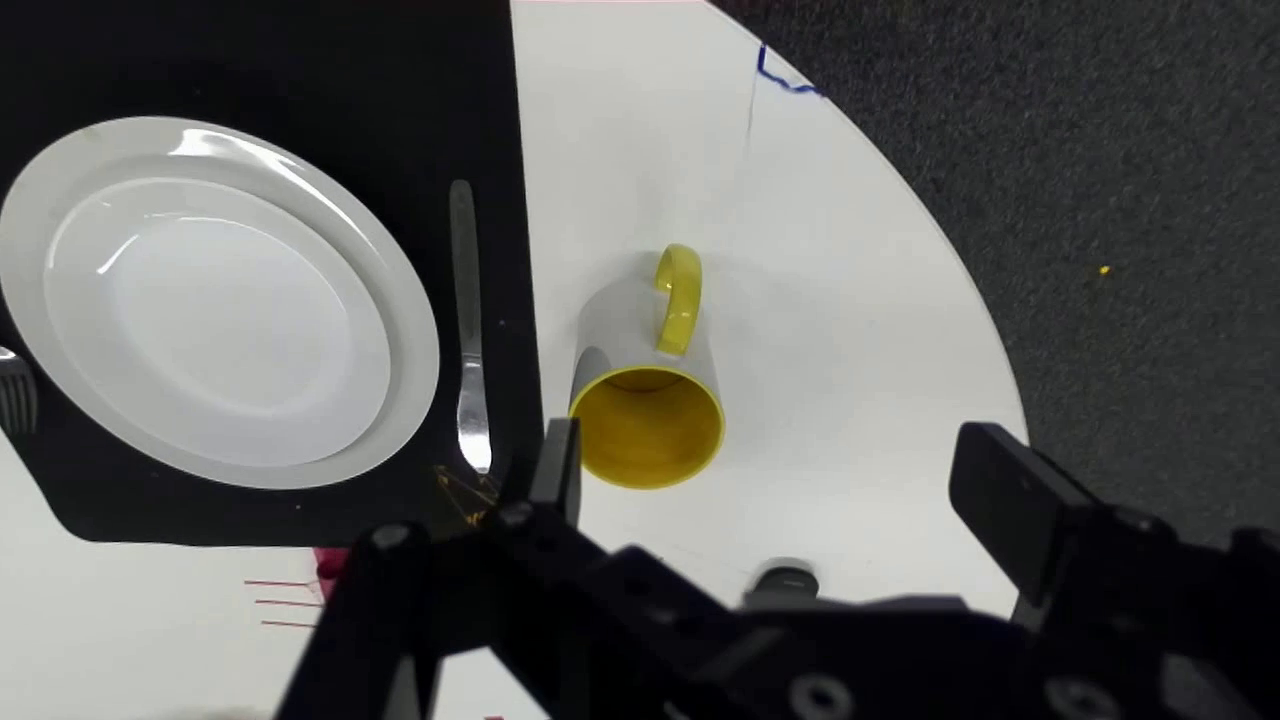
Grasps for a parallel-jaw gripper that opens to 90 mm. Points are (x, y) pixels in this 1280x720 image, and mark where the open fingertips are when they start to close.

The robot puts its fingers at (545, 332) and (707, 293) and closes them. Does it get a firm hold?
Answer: No

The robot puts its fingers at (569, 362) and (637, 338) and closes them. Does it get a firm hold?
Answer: No

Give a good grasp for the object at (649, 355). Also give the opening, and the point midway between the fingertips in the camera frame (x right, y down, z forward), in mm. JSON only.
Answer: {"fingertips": [[559, 364], [715, 321]], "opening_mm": 87, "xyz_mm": [3, -8, 367]}

